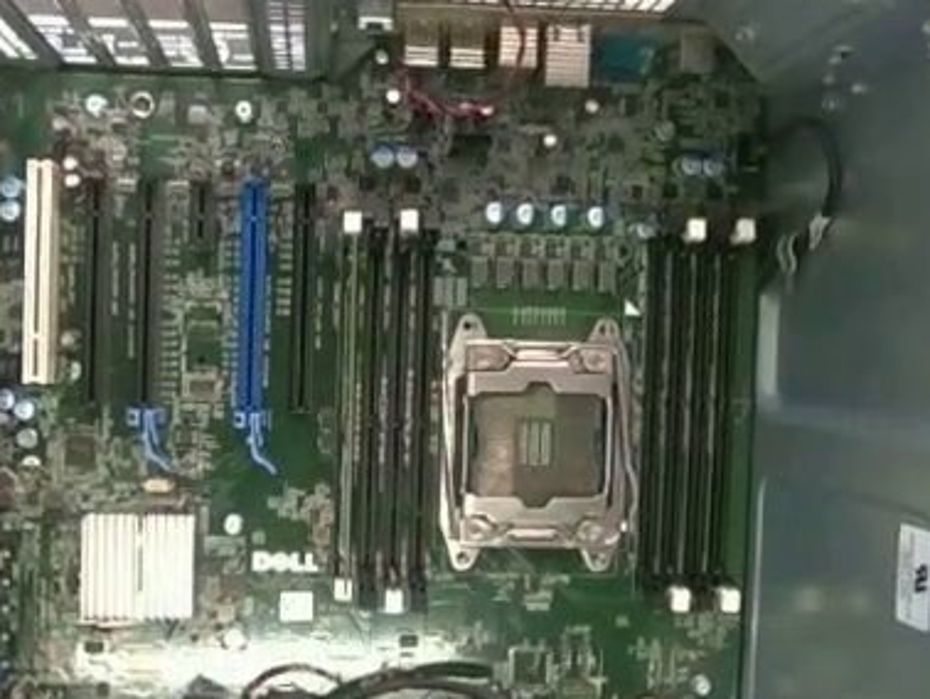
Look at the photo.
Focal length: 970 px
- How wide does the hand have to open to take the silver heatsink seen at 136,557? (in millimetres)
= 43
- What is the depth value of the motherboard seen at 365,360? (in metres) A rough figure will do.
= 0.39
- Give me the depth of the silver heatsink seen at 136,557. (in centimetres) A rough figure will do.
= 38
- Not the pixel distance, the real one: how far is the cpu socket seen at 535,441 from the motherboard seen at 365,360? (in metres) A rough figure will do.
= 0.08
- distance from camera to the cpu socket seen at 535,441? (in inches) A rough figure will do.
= 16
